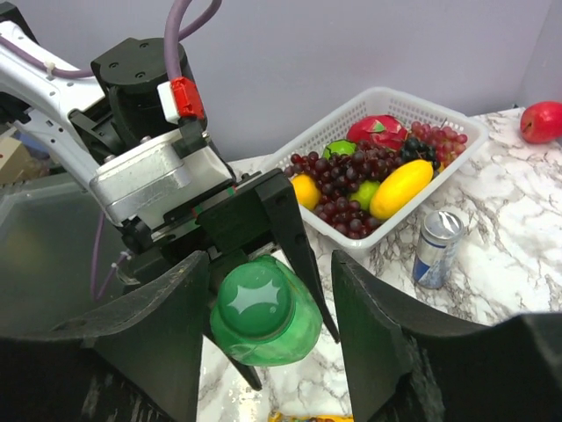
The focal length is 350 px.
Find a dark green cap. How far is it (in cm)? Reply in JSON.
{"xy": [256, 307], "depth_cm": 13.2}
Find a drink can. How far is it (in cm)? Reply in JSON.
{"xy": [442, 230], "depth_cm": 43.8}
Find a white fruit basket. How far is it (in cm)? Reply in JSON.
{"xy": [407, 107], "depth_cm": 69.0}
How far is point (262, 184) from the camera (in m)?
0.209
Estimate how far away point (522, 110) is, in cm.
75.3
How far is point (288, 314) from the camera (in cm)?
14.1
